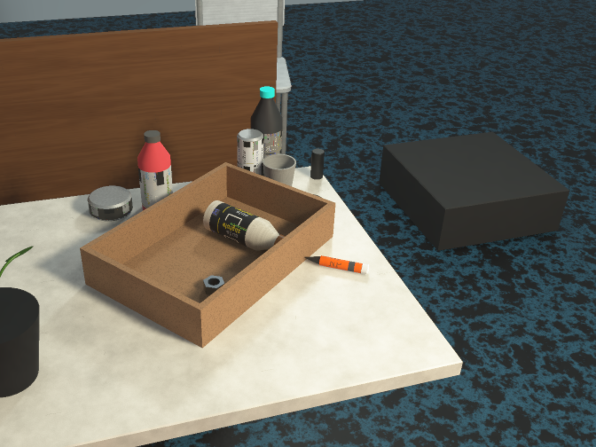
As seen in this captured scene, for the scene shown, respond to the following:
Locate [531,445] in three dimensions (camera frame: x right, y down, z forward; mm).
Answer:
(676, 643, 2002)

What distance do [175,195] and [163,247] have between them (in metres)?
0.098

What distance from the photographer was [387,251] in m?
2.797

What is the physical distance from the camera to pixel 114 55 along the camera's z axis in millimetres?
1604

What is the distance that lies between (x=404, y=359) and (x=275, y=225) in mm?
405

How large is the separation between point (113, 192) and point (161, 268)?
0.788 ft

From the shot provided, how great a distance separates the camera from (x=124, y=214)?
131.5cm

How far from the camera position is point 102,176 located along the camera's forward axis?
69.23 inches

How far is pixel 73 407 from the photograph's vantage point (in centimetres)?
92.0

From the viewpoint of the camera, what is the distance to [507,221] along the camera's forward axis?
2.847m

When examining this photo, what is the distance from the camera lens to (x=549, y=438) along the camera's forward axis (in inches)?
79.80

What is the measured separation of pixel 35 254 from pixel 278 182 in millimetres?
467

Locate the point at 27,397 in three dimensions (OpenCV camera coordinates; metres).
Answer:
(-0.375, 0.241, 0.930)

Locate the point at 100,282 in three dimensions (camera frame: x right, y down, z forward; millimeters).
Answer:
(-326, 97, 1114)

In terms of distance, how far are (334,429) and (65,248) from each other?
1103mm

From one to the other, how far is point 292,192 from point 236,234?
5.64 inches

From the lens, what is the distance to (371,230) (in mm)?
2925

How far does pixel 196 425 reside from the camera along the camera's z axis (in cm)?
92.1
